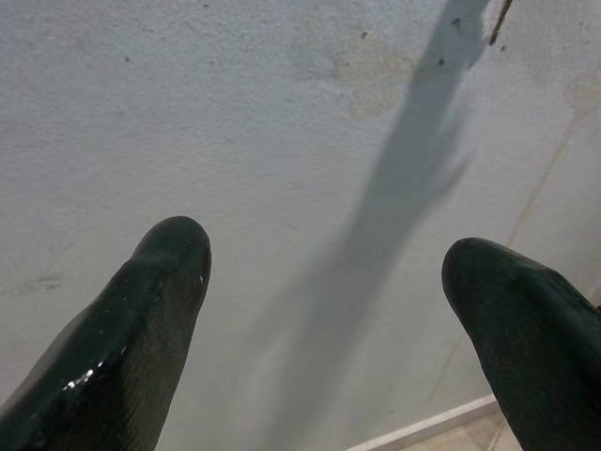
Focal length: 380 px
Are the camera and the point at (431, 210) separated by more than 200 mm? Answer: yep
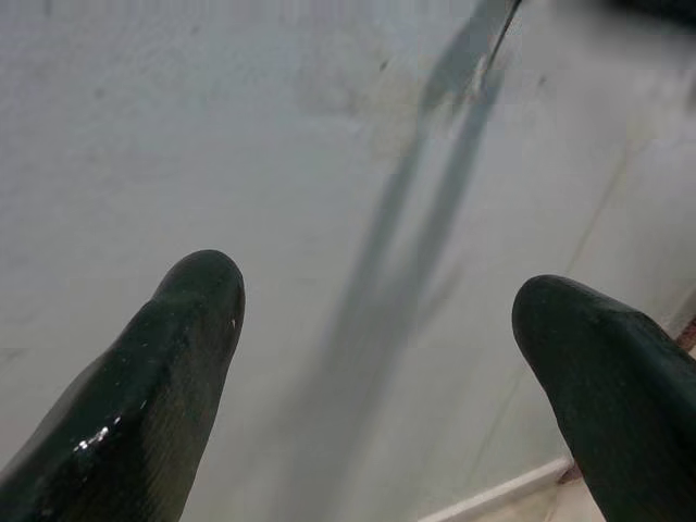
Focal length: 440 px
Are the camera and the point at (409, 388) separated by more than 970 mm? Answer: nope
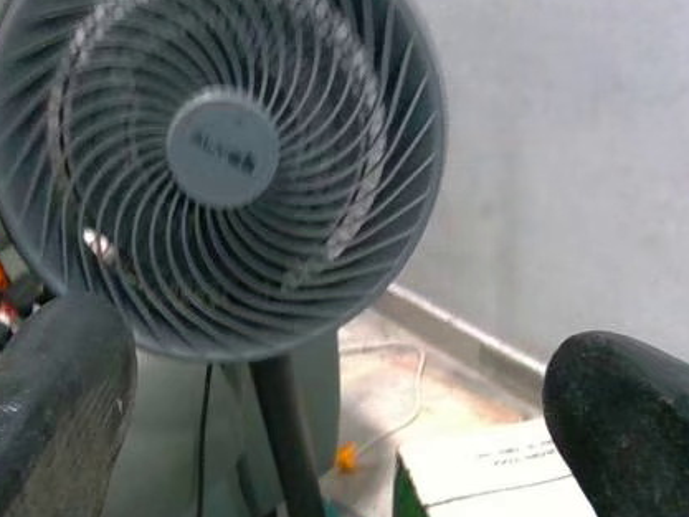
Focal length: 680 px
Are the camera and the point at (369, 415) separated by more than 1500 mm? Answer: nope
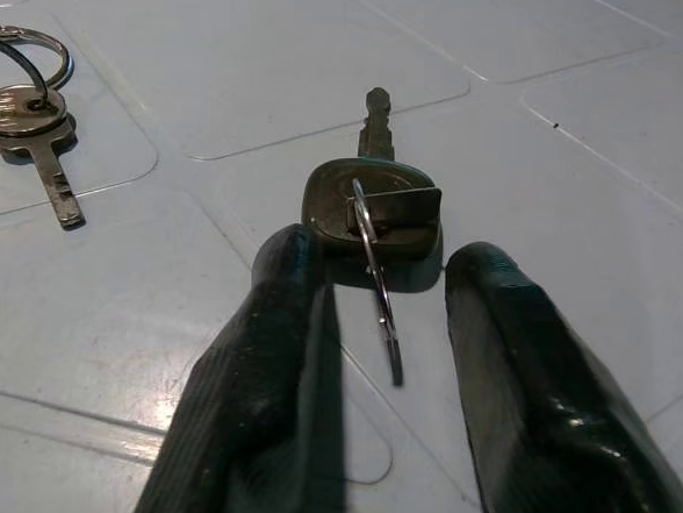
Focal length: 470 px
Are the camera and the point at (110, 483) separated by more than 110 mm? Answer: nope
